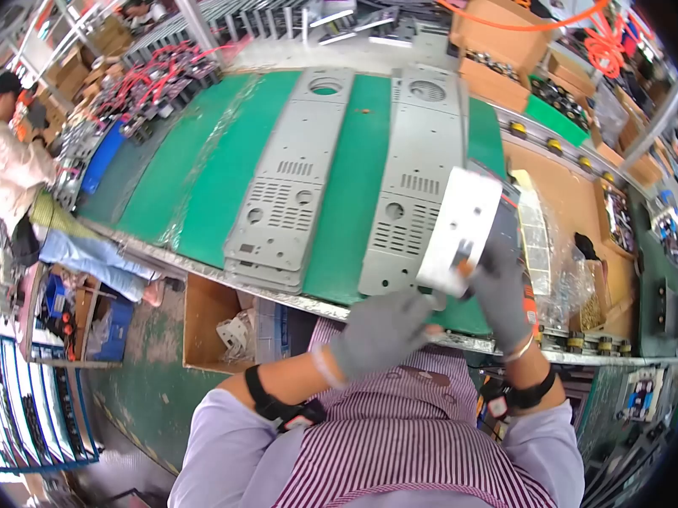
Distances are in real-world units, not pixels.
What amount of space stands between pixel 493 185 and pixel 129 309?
1.840 m

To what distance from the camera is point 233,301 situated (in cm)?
108.4

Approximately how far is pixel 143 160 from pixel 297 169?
0.521m

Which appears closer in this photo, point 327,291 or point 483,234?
point 483,234

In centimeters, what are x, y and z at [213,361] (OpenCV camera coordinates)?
(-46.8, 41.1, 84.0)

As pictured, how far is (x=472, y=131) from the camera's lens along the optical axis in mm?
513

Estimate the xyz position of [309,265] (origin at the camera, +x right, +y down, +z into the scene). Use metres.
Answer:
(-0.051, 0.019, 0.444)

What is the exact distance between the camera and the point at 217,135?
57.0cm

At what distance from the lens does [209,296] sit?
3.012 ft

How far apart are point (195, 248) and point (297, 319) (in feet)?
0.949

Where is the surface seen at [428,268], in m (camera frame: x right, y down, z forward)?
(0.108, 0.017, 0.303)

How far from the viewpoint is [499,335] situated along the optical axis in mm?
251

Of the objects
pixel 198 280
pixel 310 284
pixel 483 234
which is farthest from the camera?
pixel 198 280

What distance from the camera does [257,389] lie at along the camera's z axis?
0.889 feet

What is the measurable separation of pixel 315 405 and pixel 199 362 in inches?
26.84

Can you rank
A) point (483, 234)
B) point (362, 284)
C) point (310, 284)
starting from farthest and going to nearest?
point (310, 284) > point (362, 284) > point (483, 234)

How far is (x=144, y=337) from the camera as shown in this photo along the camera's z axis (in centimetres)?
117.1

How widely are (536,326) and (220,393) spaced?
527mm

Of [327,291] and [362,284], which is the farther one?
[327,291]

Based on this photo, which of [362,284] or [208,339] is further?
[208,339]

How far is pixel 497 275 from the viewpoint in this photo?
0.245m

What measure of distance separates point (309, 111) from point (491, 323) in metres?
0.544

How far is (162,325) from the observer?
119.5 centimetres
